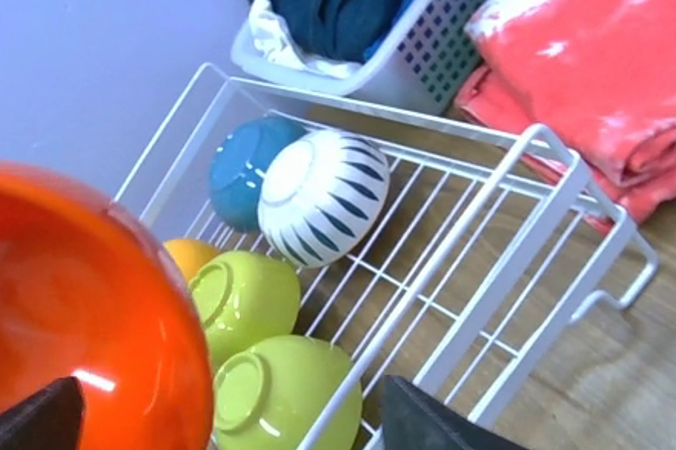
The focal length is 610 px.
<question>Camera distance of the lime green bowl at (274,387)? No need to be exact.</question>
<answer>It's roughly 370 mm from the lens.</answer>
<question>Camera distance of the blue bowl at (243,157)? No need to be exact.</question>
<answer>It's roughly 534 mm from the lens.</answer>
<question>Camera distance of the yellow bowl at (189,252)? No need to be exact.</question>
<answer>It's roughly 558 mm from the lens.</answer>
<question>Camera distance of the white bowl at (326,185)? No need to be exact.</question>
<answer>It's roughly 427 mm from the lens.</answer>
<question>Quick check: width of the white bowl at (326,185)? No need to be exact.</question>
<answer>105 mm wide.</answer>
